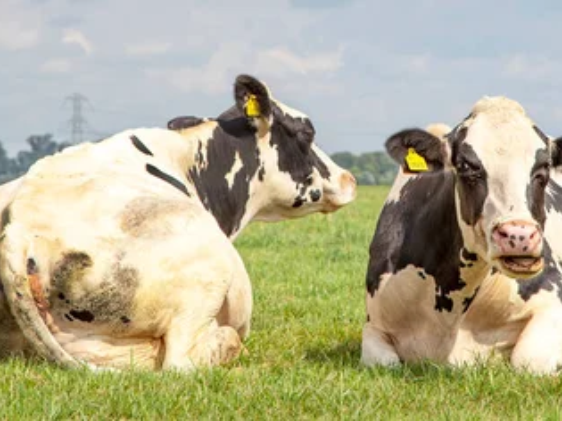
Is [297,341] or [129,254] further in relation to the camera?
[297,341]

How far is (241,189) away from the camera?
33.7ft

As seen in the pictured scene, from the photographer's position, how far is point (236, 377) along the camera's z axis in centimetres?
669

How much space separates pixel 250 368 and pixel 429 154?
1.61 m

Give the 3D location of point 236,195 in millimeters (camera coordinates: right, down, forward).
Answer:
(-369, -126, 10223)

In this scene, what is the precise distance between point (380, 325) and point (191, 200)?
1.72 meters

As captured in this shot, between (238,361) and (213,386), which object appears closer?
(213,386)

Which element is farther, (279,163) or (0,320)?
(279,163)

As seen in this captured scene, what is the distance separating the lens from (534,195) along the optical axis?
6.39 meters

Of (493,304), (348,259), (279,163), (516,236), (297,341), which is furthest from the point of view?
(348,259)

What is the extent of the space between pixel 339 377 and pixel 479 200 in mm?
1253

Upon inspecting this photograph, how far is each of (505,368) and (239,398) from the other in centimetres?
158

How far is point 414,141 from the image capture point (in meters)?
6.74

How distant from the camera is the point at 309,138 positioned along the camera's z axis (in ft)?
34.9

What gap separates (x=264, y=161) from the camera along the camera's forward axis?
10404mm

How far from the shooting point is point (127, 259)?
7.23 meters

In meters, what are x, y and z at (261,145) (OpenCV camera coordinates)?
(-0.16, -0.55, 10.36)

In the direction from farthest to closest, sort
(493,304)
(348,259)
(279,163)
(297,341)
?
1. (348,259)
2. (279,163)
3. (297,341)
4. (493,304)

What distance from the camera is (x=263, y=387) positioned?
6.34m

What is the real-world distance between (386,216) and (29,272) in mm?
2156

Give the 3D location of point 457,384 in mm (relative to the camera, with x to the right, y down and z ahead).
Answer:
(941, 928, 6497)

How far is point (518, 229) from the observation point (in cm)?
593

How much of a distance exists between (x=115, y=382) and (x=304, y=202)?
15.0 ft
